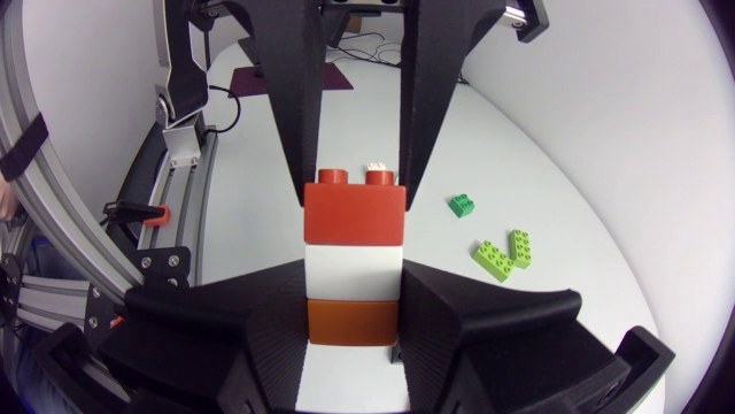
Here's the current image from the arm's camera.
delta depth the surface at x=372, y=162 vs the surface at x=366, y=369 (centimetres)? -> 24.1 centimetres
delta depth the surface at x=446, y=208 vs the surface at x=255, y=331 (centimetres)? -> 37.6 centimetres
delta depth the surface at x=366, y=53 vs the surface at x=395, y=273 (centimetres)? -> 92.5 centimetres
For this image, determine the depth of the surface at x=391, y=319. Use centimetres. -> 8.1 centimetres
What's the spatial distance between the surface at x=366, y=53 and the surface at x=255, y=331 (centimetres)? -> 115.0 centimetres
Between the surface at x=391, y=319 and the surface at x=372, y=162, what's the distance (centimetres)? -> 40.3 centimetres
